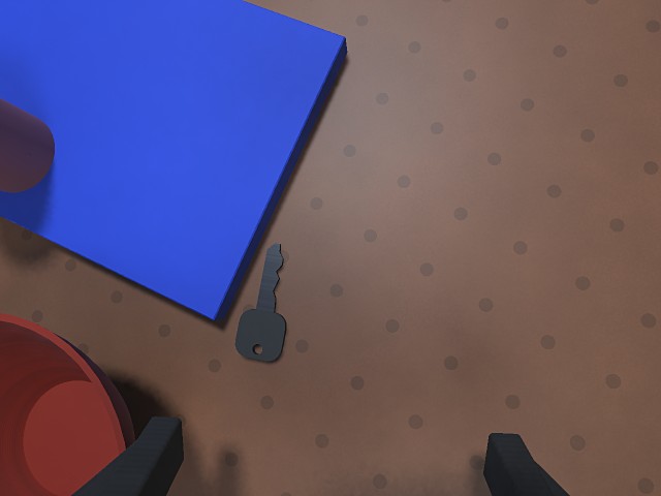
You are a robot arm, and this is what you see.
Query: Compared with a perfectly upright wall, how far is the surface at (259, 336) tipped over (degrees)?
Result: 90°
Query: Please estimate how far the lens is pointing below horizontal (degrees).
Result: 81°
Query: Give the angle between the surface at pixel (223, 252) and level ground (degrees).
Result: 0°
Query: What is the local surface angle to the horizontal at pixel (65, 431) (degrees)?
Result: 0°
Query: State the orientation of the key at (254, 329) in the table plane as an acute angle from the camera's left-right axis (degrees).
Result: 80°
